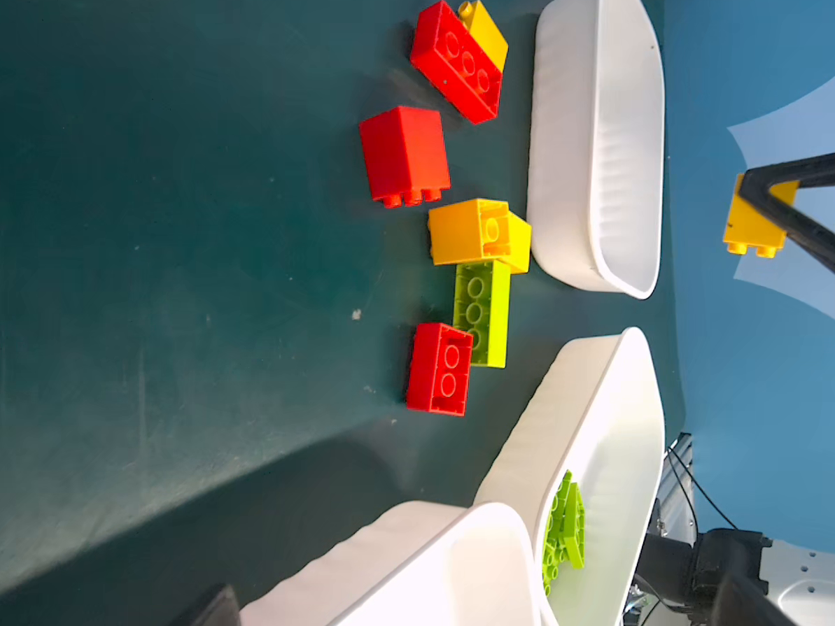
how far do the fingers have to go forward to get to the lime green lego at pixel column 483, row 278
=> 21.9 centimeters along the approach axis.
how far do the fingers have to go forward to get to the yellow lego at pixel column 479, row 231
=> 20.4 centimeters along the approach axis.
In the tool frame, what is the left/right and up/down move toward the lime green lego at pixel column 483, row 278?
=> Go 0.7 centimeters right and 2.3 centimeters down.
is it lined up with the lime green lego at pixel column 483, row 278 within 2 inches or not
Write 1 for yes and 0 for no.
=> 1
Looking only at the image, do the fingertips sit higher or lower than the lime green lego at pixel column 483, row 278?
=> In the image, the fingertips appear lower than the lime green lego at pixel column 483, row 278.
